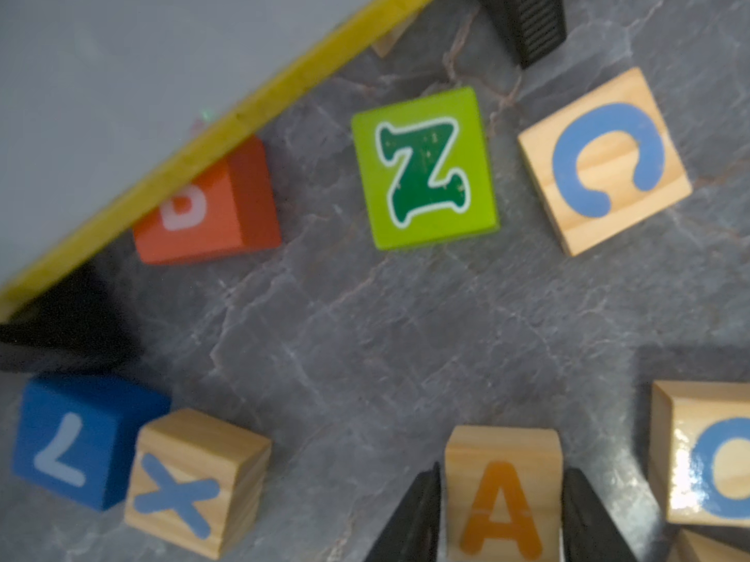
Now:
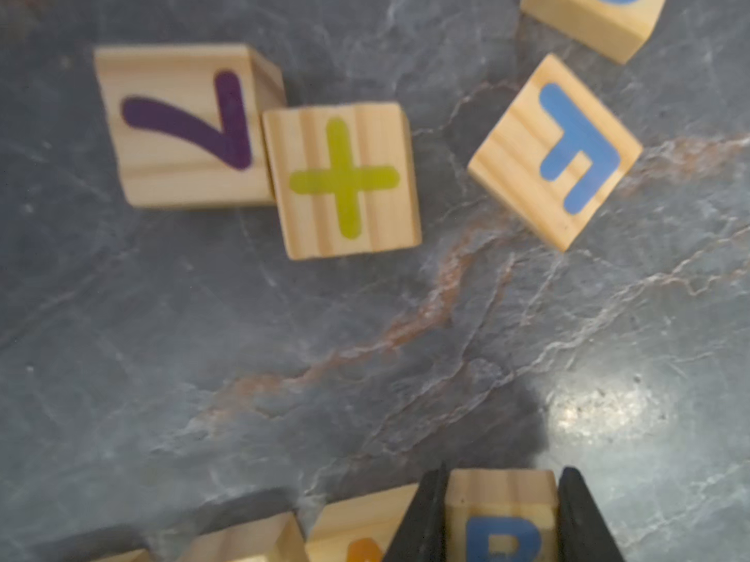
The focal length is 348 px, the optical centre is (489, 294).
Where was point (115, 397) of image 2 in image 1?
out of view
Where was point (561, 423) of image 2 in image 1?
out of view
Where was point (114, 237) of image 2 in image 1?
out of view
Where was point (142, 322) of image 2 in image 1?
out of view
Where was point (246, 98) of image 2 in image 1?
out of view
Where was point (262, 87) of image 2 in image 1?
out of view
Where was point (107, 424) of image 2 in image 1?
out of view
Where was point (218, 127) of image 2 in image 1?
out of view
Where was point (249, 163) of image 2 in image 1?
out of view
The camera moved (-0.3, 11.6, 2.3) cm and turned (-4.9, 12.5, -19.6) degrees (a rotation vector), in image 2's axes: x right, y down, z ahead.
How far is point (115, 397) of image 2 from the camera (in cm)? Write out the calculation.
In image 1: out of view, so can't triangulate
Depth ≈ 9.4 cm
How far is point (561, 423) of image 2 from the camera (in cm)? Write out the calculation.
In image 1: out of view, so can't triangulate
Depth ≈ 10.7 cm
